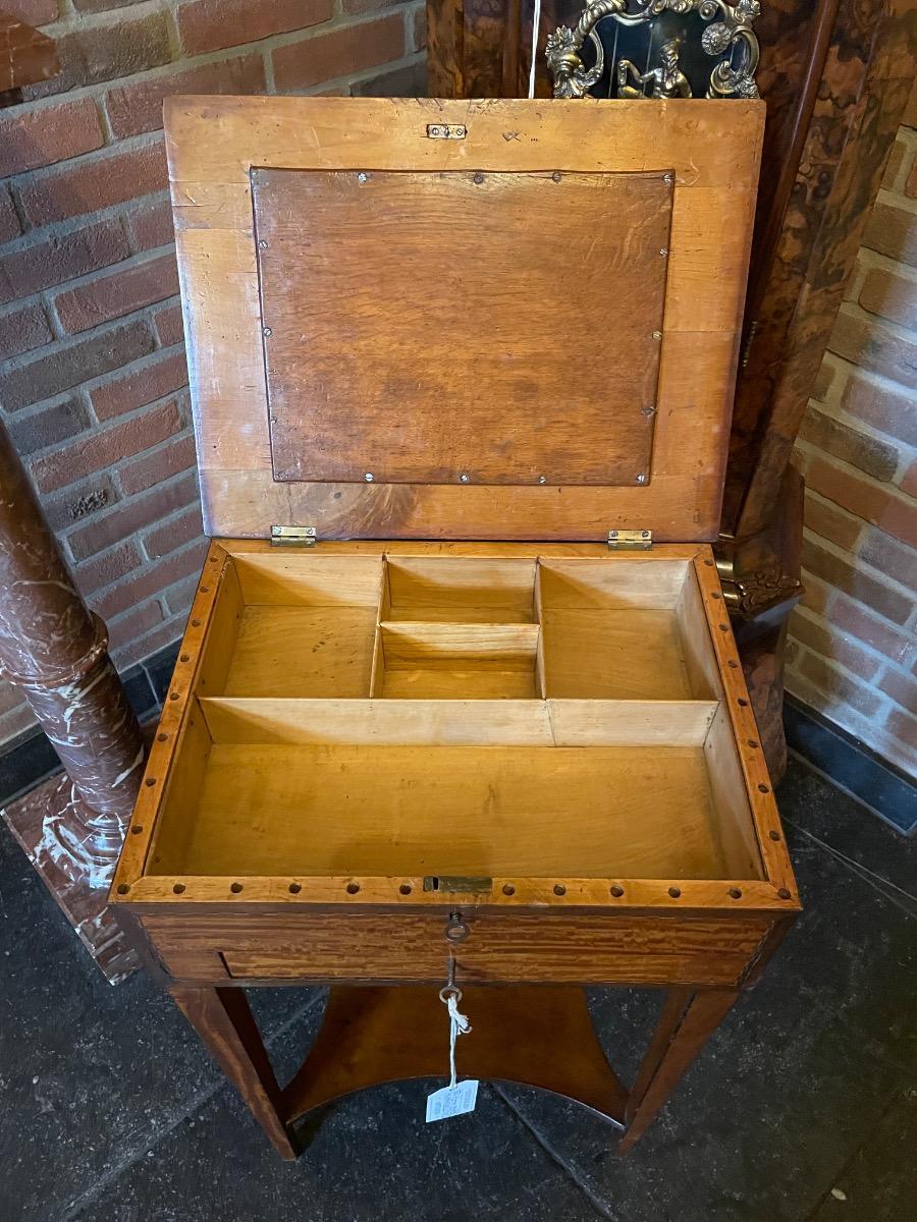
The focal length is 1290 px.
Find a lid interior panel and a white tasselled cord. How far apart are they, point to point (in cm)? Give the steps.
Lid interior panel: at (461, 323), depth: about 118.3 cm
White tasselled cord: at (453, 1028), depth: about 109.5 cm
Offset across the image: about 62.0 cm
Depth offset = 118.3 - 109.5 = 8.8 cm
Total distance = sqrt(offset across the image^2 + depth offset^2) = sqrt(62.0^2 + 8.8^2) = 62.6 cm
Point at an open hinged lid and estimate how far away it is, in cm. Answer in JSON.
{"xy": [465, 313], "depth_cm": 118.0}
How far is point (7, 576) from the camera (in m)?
1.26
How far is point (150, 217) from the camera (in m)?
1.43
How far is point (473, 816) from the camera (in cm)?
111.2
